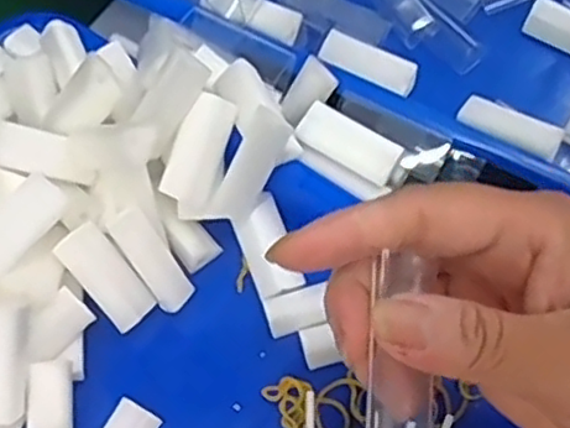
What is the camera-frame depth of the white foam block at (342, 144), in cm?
33.4
